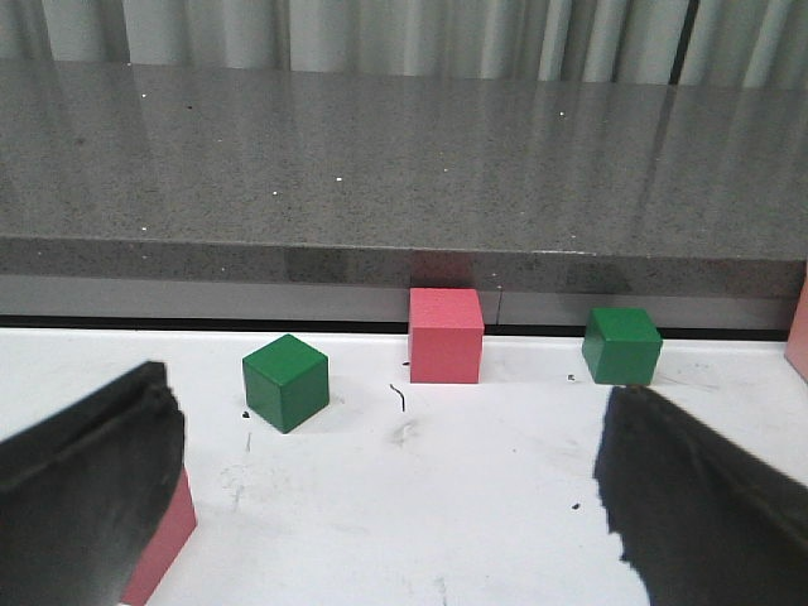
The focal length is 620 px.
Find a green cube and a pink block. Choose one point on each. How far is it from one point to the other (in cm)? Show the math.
Green cube: at (287, 371), depth ≈ 46.4 cm
Pink block: at (447, 327), depth ≈ 50.0 cm
Difference across the image ≈ 12.6 cm
Depth difference = 50.0 - 46.4 = 3.6 cm
Distance = √(difference across the image² + depth difference²) = √(12.6² + 3.6²) = 13.1 cm
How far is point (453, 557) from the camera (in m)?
0.391
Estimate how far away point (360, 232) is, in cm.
56.2
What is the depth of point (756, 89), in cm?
107.3
